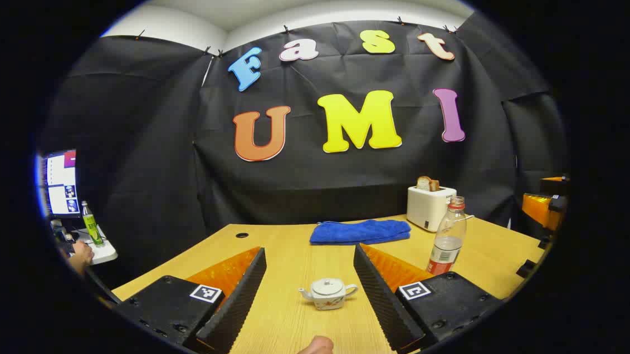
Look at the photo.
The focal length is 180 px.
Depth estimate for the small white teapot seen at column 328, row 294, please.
0.216 meters.

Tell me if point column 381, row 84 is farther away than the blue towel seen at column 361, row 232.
Yes.

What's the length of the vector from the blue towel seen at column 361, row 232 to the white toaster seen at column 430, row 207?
0.253 meters.

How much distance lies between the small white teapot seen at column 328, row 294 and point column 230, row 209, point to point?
0.747 meters.

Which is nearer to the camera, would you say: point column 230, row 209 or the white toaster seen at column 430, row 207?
The white toaster seen at column 430, row 207.

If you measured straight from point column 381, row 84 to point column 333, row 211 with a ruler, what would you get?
0.687 meters.

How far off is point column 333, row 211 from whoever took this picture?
0.736 meters.

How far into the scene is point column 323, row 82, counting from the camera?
0.721 meters.

